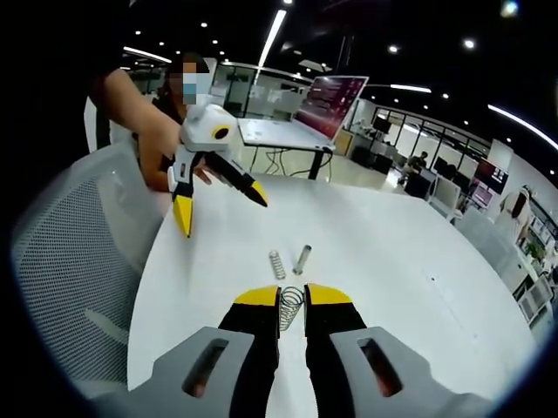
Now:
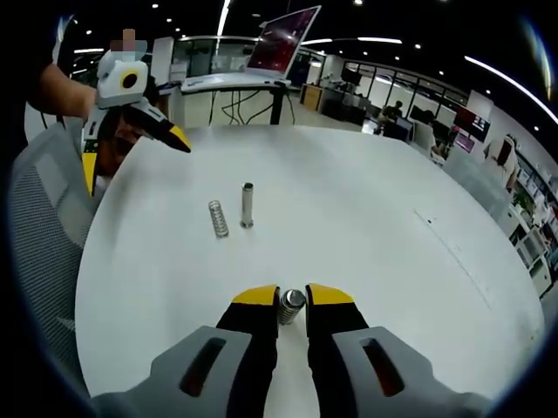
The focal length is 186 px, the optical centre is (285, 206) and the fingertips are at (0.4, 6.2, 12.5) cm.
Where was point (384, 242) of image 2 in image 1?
[394, 295]
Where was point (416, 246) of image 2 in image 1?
[418, 300]
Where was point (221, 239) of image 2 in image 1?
[280, 280]
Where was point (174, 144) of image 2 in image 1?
[254, 197]
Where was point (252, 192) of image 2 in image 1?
[309, 252]
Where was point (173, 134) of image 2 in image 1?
[254, 189]
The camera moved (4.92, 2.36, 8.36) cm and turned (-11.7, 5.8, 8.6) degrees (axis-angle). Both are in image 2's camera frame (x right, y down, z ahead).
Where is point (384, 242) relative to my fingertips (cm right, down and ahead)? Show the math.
In image 1: (394, 295)
Lens distortion: too large to triangulate
Depth ≈ 23.9 cm
Right of the camera ≈ 14.2 cm
Down from the camera ≈ 5.3 cm
Offset = (right, down, depth) - fingertips = (14.2, 5.3, 23.9) - (0.4, 6.2, 12.5) = (13.8, -0.9, 11.4) cm
Between the fingers? no
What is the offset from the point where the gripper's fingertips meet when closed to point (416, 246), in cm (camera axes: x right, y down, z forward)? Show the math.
In image 1: (418, 300)
Lens distortion: too large to triangulate
Depth ≈ 23.9 cm
Right of the camera ≈ 20.9 cm
Down from the camera ≈ 6.5 cm
Offset = (right, down, depth) - fingertips = (20.9, 6.5, 23.9) - (0.4, 6.2, 12.5) = (20.5, 0.3, 11.4) cm
Between the fingers? no
